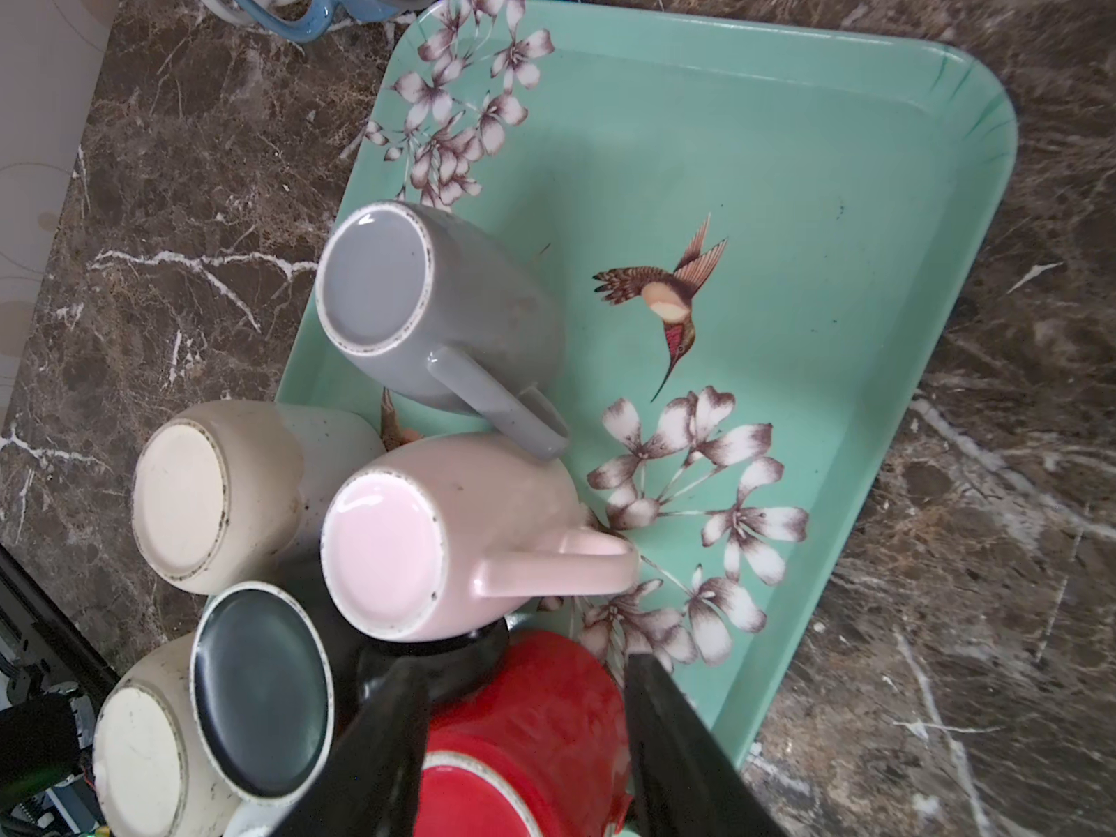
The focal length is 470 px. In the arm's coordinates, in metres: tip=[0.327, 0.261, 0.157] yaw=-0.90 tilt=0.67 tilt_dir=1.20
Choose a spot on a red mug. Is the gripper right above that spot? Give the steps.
Red mug: pixel (524, 771)
Spot straight below the gripper: (619, 580)
Gap right in the image ~ -0.025 m
Gap up in the image ~ -0.053 m
Image right, in the arm's axes = (cos(yaw), sin(yaw)) = (cos(-0.90), sin(-0.90)) = (0.622, -0.783)
Image up, in the arm's axes = (-sin(yaw), cos(yaw)) = (0.783, 0.622)
Move = gap right * image right + gap up * image up = -0.025 * (0.622, -0.783) + (-0.053) * (0.783, 0.622) = (-0.057, -0.013) m
Target = tip + move = (0.327, 0.261) + (-0.057, -0.013) = (0.270, 0.248) m
Length of the move = sqrt((-0.057)**2 + (-0.013)**2) = 0.058 m
Lined up (within 0.02 m)? 0.058 >= 0.02, so no
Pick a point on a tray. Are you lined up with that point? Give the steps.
Tray: pixel (836, 144)
Spot straight below the gripper: (619, 580)
Gap right in the image ~ 0.090 m
Gap up in the image ~ 0.173 m
Image right, in the arm's axes = (cos(yaw), sin(yaw)) = (cos(-0.90), sin(-0.90)) = (0.622, -0.783)
Image up, in the arm's axes = (-sin(yaw), cos(yaw)) = (0.783, 0.622)
Move = gap right * image right + gap up * image up = 0.090 * (0.622, -0.783) + 0.173 * (0.783, 0.622) = (0.191, 0.037) m
Target = tip + move = (0.327, 0.261) + (0.191, 0.037) = (0.518, 0.298) m
Length of the move = sqrt(0.191**2 + 0.037**2) = 0.195 m
Lined up (within 0.02 m)? 0.195 >= 0.02, so no
